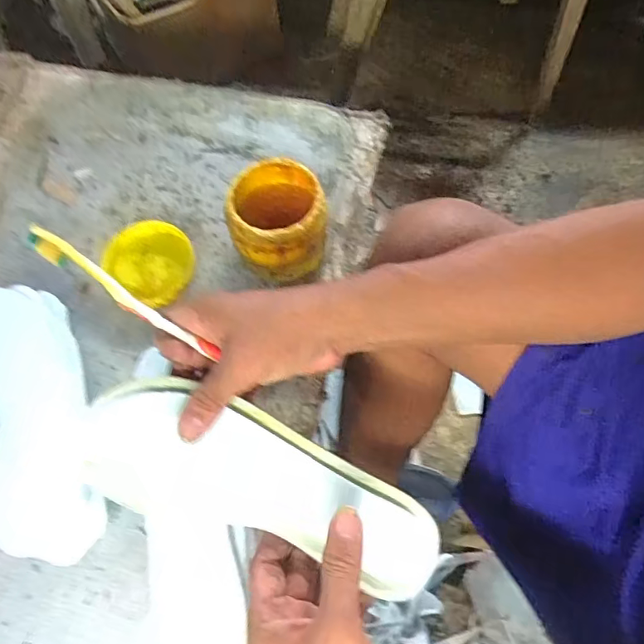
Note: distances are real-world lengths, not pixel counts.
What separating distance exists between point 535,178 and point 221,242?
855 mm

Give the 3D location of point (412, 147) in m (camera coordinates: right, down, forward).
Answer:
(0.207, -0.398, 1.168)

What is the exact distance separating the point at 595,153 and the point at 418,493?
855mm

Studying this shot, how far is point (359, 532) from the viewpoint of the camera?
318 mm

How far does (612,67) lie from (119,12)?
1131 millimetres

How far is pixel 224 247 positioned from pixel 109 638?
1.228 feet

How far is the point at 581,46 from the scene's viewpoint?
3.870 feet

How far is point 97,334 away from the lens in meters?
0.516

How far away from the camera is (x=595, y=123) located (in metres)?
1.386

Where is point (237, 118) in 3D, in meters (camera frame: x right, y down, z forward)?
(-0.102, -0.247, 0.620)

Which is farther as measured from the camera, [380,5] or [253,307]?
[380,5]

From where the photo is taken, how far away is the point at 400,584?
0.332 meters

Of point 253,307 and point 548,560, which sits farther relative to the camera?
point 548,560

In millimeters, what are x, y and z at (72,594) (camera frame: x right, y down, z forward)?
(-212, 232, 437)

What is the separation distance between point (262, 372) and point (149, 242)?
0.920ft

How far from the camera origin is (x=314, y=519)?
1.139ft

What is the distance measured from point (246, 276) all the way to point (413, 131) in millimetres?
808

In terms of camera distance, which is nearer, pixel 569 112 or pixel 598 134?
pixel 598 134

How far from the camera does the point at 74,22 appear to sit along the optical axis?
119.8 cm

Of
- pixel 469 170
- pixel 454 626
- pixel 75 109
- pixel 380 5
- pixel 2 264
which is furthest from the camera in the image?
pixel 469 170

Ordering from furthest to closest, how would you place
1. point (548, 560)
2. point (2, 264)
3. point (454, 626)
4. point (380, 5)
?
point (380, 5) → point (454, 626) → point (2, 264) → point (548, 560)

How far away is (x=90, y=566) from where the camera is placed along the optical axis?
1.455 feet

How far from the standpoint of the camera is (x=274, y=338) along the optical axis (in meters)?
0.330
